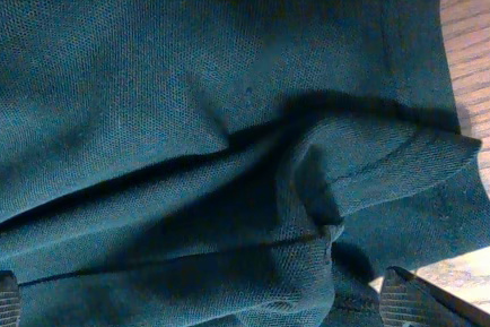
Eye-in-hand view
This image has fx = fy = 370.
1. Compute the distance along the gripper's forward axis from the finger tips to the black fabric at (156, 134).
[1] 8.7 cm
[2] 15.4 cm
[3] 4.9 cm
3
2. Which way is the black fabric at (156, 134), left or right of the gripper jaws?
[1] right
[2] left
2
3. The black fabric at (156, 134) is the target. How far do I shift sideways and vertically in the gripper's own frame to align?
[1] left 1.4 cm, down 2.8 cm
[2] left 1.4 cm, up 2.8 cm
2
